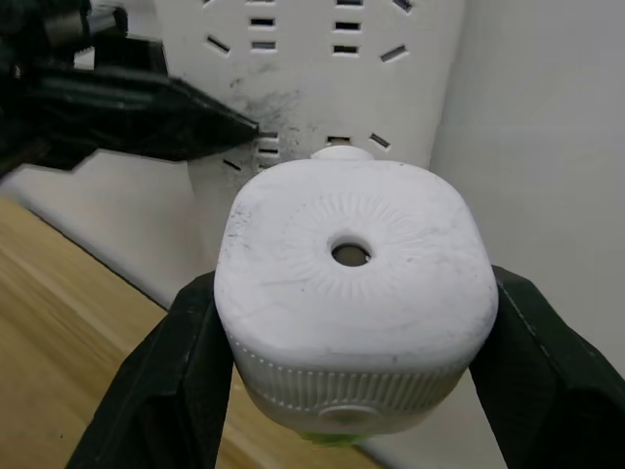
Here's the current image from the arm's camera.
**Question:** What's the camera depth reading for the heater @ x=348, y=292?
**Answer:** approximately 6.9 centimetres

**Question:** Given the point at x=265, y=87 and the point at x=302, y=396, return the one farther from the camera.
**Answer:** the point at x=265, y=87

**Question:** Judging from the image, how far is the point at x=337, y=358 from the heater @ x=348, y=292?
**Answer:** approximately 1.2 centimetres

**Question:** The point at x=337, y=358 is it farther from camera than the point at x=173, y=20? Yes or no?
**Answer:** no

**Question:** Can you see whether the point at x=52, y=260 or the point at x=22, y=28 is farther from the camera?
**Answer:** the point at x=52, y=260

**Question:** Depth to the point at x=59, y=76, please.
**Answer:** approximately 11.9 centimetres

